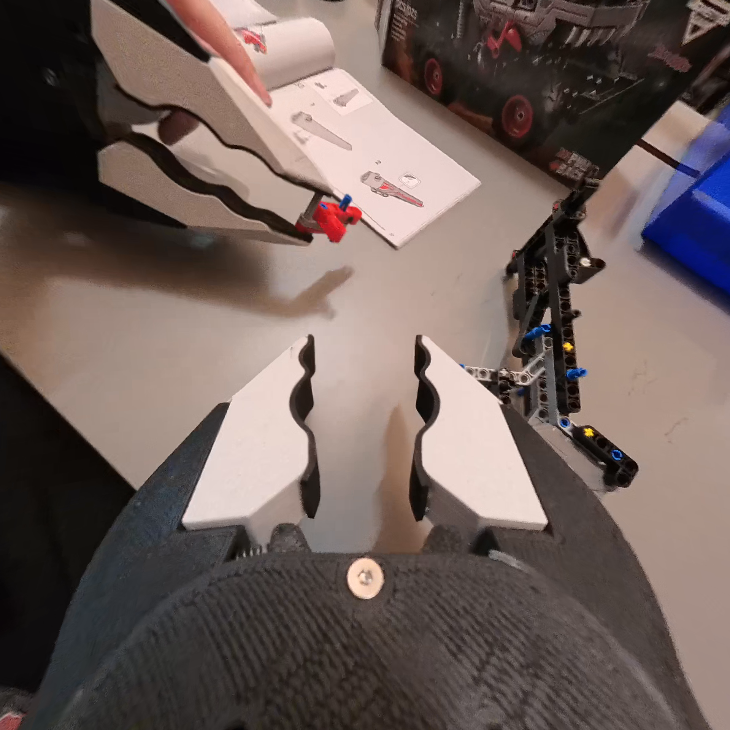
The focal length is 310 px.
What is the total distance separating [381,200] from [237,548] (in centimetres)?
26.3

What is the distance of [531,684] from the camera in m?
0.040

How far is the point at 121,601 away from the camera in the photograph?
5.0 centimetres

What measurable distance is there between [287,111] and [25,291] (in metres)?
0.241

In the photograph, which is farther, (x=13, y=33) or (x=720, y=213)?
(x=720, y=213)

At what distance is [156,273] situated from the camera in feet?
0.641

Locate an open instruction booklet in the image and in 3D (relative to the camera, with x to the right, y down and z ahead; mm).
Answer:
(394,165), at (27, -178, 273)

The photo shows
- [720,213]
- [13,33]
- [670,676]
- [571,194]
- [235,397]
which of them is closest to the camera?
[670,676]

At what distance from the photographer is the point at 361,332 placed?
8.07 inches

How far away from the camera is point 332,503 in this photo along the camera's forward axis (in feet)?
0.533

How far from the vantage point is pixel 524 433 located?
0.268 feet

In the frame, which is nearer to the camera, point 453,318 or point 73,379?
point 73,379

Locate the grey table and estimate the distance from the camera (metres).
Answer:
[197, 355], 0.180 metres

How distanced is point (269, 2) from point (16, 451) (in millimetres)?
498

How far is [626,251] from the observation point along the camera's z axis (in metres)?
0.287

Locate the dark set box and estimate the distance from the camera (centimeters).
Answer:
(553,70), 25.8 centimeters

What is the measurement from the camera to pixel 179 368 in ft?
0.576

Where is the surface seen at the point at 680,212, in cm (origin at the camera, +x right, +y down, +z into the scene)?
(26.6, -12.8, 25.8)

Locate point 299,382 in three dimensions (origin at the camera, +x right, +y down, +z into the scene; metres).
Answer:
(-0.022, 0.006, 0.100)

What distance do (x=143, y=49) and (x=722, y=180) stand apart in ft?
1.875
